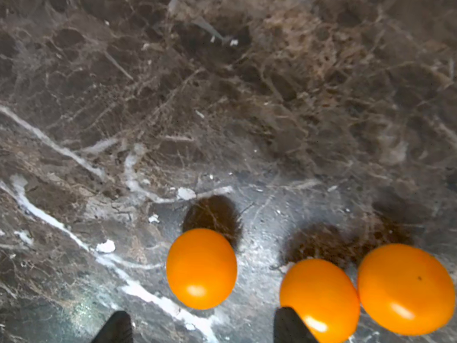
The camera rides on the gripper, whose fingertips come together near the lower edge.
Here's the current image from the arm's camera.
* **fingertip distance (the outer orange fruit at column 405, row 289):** 77 mm
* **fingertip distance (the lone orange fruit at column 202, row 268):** 30 mm
